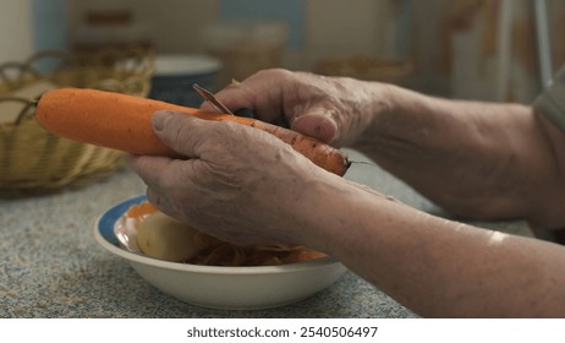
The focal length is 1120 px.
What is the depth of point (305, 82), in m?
0.91
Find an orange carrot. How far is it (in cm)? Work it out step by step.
Location: (138, 130)
Opposite edges: (36, 110), (346, 157)
Apparent size = sqrt((346 - 36)^2 + (157 - 110)^2) = 314 px
Real size: about 23.5 cm
Distance = focal length * real size / apparent size = 1120 * 23.5 / 314 = 83.8 cm
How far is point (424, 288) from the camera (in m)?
0.73
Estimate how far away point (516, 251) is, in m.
0.73
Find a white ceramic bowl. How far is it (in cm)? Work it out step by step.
Location: (221, 277)
Opposite edges: (97, 240), (329, 284)
Apparent size = sqrt((329 - 97)^2 + (284 - 240)^2) = 236 px
Real size: about 16.7 cm
Distance = focal length * real size / apparent size = 1120 * 16.7 / 236 = 79.3 cm
